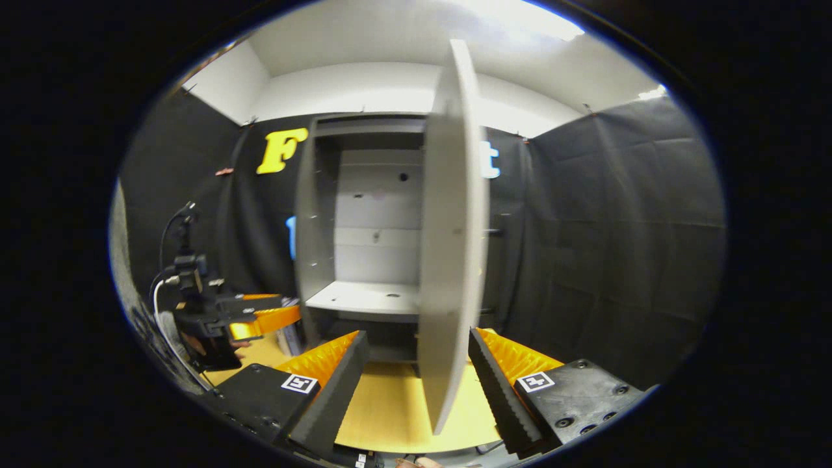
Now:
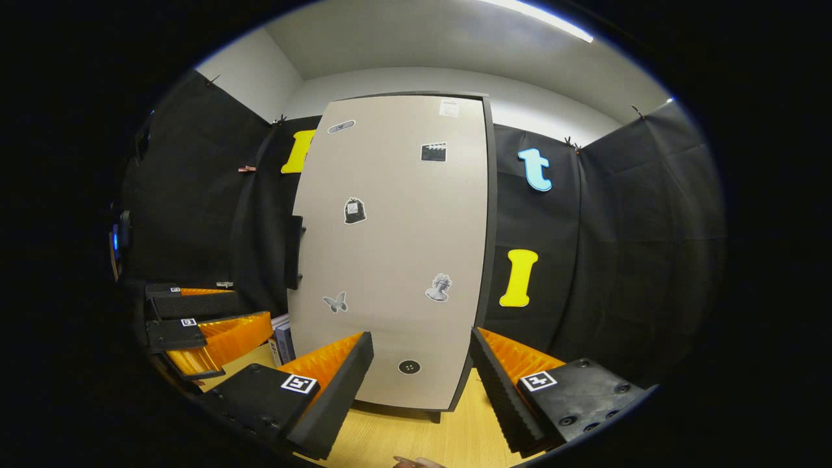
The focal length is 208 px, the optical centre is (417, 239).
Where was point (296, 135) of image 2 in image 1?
[269, 136]
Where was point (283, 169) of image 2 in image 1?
[259, 169]
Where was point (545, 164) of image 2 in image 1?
[494, 154]
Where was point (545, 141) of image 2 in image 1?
[496, 133]
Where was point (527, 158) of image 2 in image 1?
[477, 150]
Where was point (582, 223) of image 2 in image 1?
[527, 204]
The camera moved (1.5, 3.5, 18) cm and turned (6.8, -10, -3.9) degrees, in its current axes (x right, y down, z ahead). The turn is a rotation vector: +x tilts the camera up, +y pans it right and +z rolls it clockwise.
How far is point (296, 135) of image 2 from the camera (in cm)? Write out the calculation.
Match in image 1: (269, 136)
Lens distortion: too large to triangulate
Depth ≈ 88.1 cm
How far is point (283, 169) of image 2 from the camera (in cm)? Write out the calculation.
Match in image 1: (259, 169)
Lens distortion: too large to triangulate
Depth ≈ 85.6 cm
